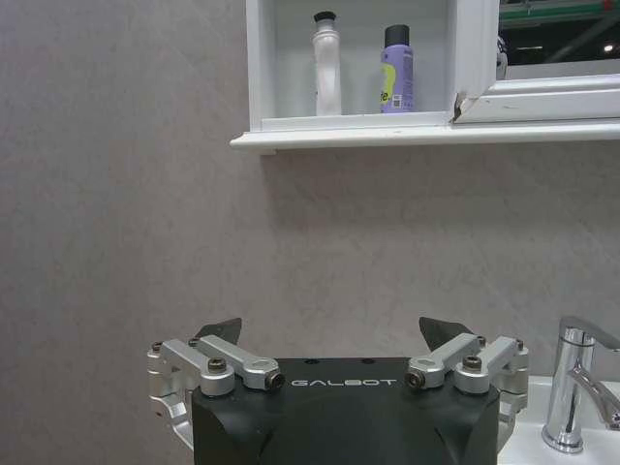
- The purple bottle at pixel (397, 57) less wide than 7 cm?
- Yes
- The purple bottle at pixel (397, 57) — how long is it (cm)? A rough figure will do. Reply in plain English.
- End to end, the purple bottle at pixel (397, 57) spans about 11 cm.
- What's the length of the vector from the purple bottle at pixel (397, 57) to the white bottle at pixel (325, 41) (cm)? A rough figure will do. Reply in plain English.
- Measured in 3D, the distance from the purple bottle at pixel (397, 57) to the white bottle at pixel (325, 41) is 10 cm.
